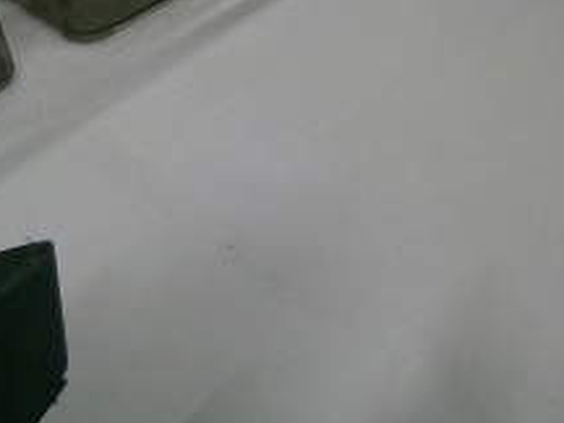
the spot at (197,71) range from camera - 20 cm
measured distance the spot at (152,228) to the spot at (197,71) - 7 cm
distance from camera to the spot at (79,152) - 18 cm
